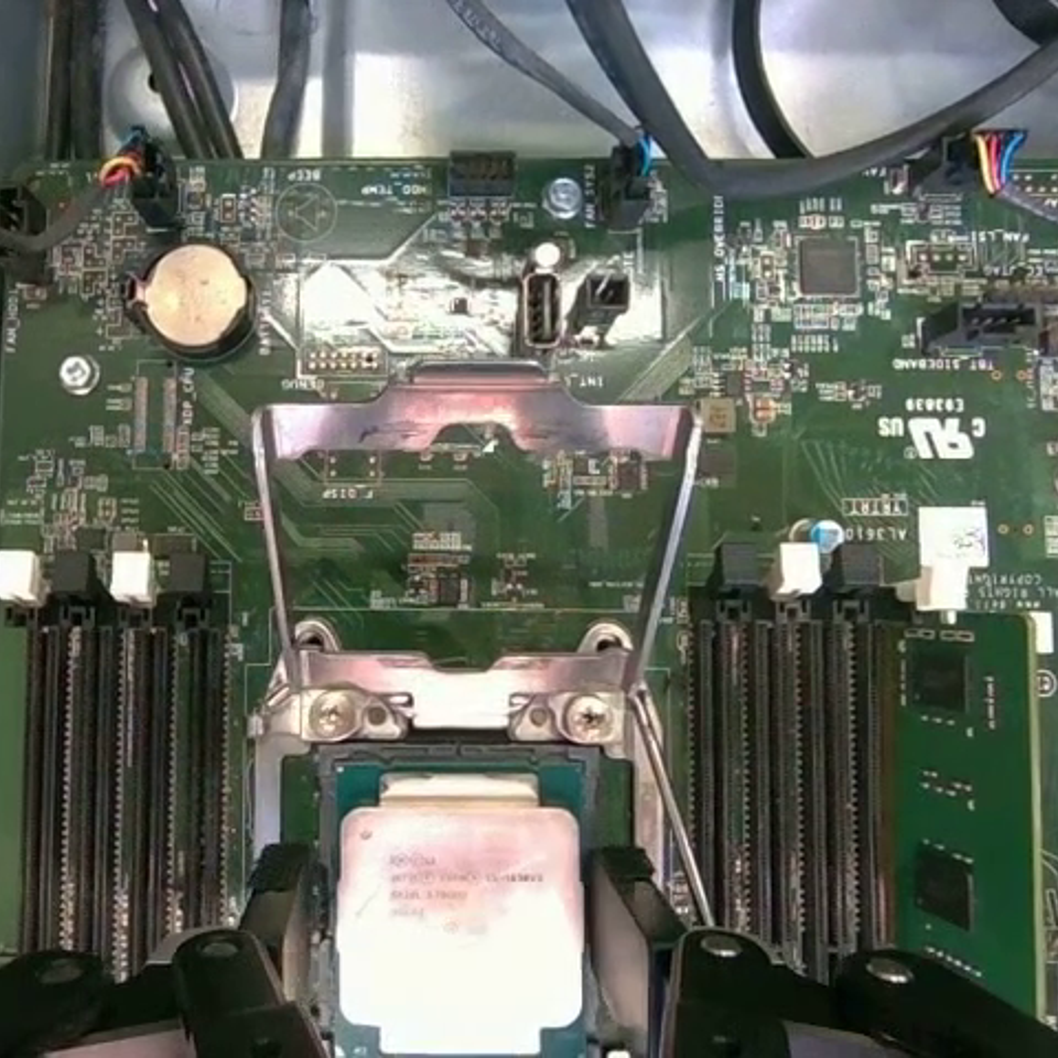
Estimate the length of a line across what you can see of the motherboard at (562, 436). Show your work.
Physical size ≈ 13.1 cm
Edges: (547, 841), (573, 158)
Size in the image = √((573 − 547)² + (841 − 158)²) = 683 px
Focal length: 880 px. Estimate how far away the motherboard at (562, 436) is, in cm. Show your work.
Depth = focal length × physical size ÷ size in the image = 880 × 13.1 ÷ 683 = 16.9 cm
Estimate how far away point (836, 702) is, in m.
0.159
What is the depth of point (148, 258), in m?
0.166
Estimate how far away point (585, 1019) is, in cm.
15.6
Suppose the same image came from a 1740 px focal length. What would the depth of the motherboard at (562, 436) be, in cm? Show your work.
Depth = focal length × physical size ÷ size in the image = 1740 × 13.1 ÷ 683 = 33.4 cm
